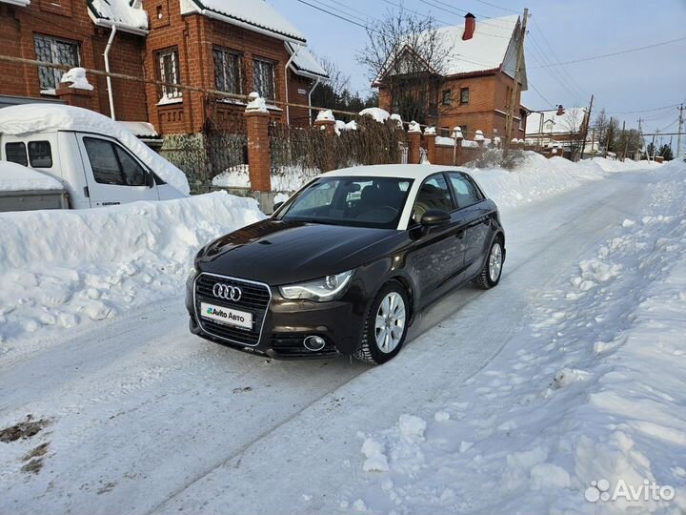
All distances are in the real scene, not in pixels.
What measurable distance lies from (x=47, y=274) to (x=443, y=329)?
4.50m

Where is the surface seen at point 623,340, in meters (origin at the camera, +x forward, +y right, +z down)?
(3.52, 2.10, 0.62)

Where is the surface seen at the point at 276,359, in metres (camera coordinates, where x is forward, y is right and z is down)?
(3.54, -0.50, 0.76)

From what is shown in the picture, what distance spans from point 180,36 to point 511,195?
12.8 meters

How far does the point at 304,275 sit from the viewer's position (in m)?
3.50

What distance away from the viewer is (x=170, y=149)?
16.0 m

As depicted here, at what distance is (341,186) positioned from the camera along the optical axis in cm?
512

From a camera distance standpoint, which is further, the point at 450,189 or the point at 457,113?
the point at 457,113

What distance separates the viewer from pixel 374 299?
3.76 metres

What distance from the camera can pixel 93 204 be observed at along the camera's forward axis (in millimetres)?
7012

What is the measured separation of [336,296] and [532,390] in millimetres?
1548

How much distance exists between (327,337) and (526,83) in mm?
55645

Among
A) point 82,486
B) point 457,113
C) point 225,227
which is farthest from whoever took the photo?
point 457,113

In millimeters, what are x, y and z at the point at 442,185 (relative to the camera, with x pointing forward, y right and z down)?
(5309, 1125, -813)

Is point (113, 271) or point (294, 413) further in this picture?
point (113, 271)

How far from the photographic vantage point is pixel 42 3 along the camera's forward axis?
1428 cm

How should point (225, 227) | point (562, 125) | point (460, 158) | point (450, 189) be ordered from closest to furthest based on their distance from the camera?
1. point (450, 189)
2. point (225, 227)
3. point (460, 158)
4. point (562, 125)

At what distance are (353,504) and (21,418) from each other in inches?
95.7

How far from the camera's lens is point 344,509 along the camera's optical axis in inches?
93.1

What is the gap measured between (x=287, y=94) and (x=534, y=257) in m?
15.0

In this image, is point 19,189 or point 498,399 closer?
point 498,399

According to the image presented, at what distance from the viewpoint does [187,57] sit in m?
16.2

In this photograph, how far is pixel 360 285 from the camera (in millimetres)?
3625
